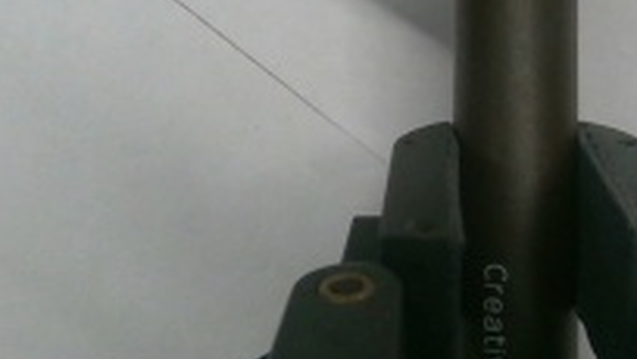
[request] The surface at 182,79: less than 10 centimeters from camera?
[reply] no
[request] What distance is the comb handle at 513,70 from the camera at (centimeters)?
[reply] 8.5 centimeters
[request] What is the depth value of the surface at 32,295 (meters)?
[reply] 0.152 meters
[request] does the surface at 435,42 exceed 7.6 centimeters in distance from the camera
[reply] yes
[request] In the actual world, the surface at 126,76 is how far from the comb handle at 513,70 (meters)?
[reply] 0.094 meters
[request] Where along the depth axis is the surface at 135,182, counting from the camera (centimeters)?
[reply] 14.9 centimeters
